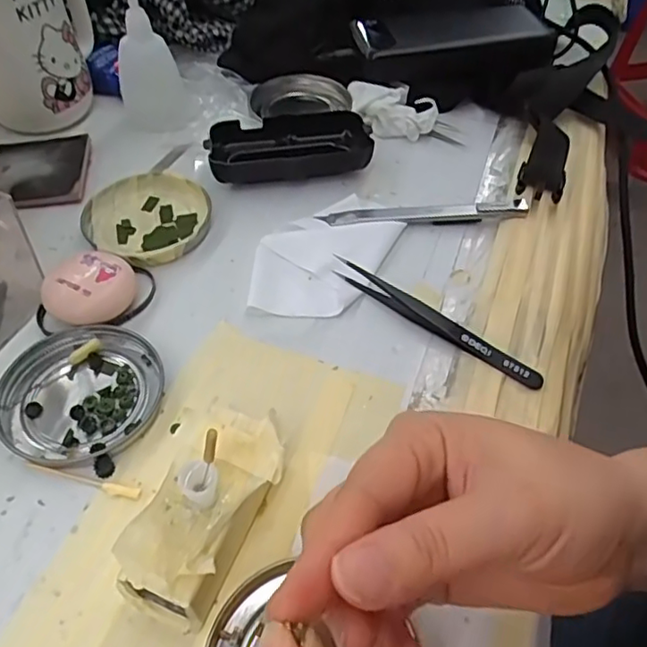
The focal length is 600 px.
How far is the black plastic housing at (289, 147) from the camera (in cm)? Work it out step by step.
Edge pixels: (208, 155), (373, 141)
True size across the line of sight: about 11.5 cm
Size in pixels = sqrt((373 - 208)^2 + (155 - 141)^2) = 166 px
Depth = focal length * true size / size in pixels = 600 * 11.5 / 166 = 41.6 cm
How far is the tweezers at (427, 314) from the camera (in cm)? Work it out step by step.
Edge pixels: (336, 257), (543, 384)
True size across the line of sight: about 13.3 cm
Size in pixels = sqrt((543 - 336)^2 + (384 - 257)^2) = 243 px
Depth = focal length * true size / size in pixels = 600 * 13.3 / 243 = 32.8 cm
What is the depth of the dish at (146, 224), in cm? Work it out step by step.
Edge pixels: (80, 219), (210, 219)
True size across the line of sight: about 8.3 cm
Size in pixels = 210 - 80 = 130 px
Depth = focal length * true size / size in pixels = 600 * 8.3 / 130 = 38.3 cm
